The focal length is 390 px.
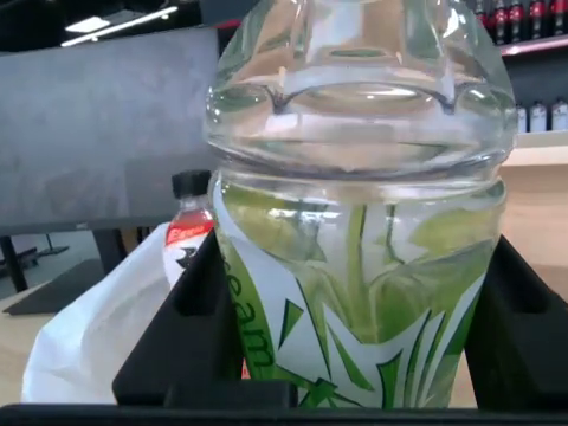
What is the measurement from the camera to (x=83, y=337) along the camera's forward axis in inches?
11.46

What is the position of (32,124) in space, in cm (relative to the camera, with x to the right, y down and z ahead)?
(-40.2, -14.2, 66.5)

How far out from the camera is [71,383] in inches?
11.06

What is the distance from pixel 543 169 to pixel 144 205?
0.557 metres

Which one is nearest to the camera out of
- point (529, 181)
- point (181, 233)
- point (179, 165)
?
point (181, 233)

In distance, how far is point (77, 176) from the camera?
0.649m

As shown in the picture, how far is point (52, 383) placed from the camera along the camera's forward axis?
272 millimetres

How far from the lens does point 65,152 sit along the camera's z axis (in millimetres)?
653

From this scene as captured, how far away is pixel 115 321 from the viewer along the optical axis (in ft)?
1.027

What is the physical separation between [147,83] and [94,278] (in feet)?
1.186

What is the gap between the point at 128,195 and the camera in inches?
24.48

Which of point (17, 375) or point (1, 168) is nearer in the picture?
point (17, 375)

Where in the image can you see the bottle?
(356, 295)

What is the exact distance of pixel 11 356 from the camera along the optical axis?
1.764 ft

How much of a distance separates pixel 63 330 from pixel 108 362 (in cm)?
4.3

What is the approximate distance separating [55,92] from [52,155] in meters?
0.099

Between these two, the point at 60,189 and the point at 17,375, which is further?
the point at 60,189

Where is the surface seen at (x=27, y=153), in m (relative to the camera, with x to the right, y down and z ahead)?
(-0.413, -0.097, 0.671)
